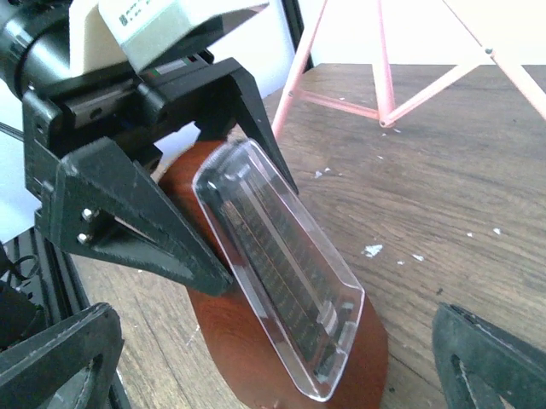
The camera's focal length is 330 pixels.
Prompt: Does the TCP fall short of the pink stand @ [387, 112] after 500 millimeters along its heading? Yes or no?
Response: no

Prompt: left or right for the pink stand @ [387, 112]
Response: Right.

